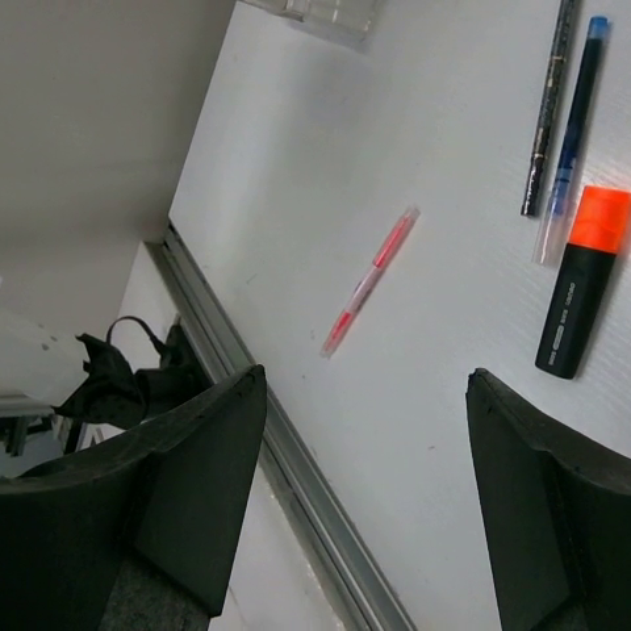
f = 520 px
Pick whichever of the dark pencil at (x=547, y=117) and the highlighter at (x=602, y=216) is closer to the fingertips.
The highlighter
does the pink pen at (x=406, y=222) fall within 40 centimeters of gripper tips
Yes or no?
Yes
